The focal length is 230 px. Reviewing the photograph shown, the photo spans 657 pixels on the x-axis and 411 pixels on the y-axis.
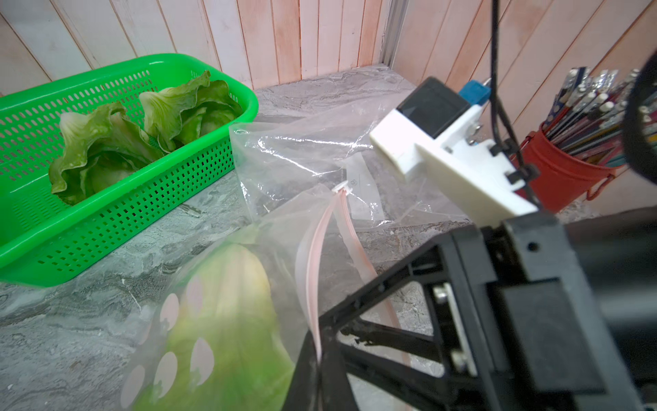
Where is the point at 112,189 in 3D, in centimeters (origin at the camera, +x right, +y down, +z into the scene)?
(-20.8, -2.0, 22.7)

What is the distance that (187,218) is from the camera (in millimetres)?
327

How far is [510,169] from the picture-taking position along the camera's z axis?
0.117 metres

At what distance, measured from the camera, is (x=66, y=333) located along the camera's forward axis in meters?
0.239

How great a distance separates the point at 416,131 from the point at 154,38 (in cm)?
53.6

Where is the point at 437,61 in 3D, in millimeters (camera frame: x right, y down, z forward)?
(291, -354, 583)

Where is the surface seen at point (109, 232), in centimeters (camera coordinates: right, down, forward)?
(-24.4, 2.3, 26.3)

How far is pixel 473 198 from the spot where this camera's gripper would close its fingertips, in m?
0.092

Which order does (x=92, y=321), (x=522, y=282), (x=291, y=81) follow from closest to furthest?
(x=522, y=282)
(x=92, y=321)
(x=291, y=81)

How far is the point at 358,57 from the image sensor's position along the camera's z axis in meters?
0.662

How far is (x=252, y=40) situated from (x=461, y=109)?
1.786 ft

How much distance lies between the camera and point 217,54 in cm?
49.0

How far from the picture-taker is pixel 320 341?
0.084 meters

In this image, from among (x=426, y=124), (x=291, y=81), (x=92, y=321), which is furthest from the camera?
(x=291, y=81)

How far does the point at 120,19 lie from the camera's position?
387 mm

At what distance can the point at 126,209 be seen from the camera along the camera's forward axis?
0.862ft

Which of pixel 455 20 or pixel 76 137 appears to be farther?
pixel 455 20

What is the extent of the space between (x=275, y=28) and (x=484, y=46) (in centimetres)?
45.6

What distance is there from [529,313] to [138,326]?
1.074 ft

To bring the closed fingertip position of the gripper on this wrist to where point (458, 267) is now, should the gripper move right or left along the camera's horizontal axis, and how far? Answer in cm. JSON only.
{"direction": "right", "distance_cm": 5.0}

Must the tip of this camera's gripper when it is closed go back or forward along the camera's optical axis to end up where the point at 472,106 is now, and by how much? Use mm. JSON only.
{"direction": "forward", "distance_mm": 20}

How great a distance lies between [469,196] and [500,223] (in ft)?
0.104

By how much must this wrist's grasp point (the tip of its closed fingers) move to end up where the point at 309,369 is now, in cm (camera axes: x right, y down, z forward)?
(-0.4, -0.4, -2.3)

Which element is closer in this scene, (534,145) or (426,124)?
(426,124)

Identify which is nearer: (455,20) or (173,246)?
(173,246)

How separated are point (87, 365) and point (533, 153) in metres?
0.562

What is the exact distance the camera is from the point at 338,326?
0.373ft
